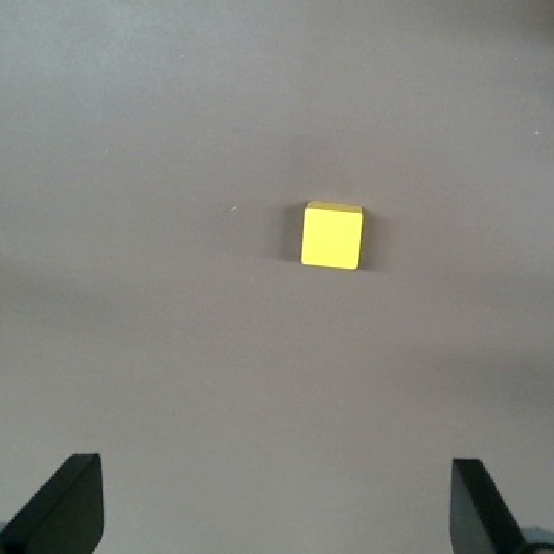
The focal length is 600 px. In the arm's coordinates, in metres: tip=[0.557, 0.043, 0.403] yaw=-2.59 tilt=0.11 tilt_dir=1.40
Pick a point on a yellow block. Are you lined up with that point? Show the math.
Yellow block: at (333, 224)
Spot straight below the gripper: (333, 245)
Gap right in the picture: about 0.001 m
Gap up in the picture: about 0.018 m
Picture right, in the arm's axes = (cos(yaw), sin(yaw)) = (cos(-2.59), sin(-2.59)) = (-0.852, -0.524)
Picture up, in the arm's axes = (-sin(yaw), cos(yaw)) = (0.524, -0.852)
Move = gap right * picture right + gap up * picture up = 0.001 * (-0.852, -0.524) + 0.018 * (0.524, -0.852) = (0.009, -0.016) m
Target = tip + move = (0.557, 0.043) + (0.009, -0.016) = (0.566, 0.027) m
Length of the move = sqrt(0.009^2 + (-0.016)^2) = 0.018 m
Lined up (within 0.02 m)? 0.018 < 0.02, so yes
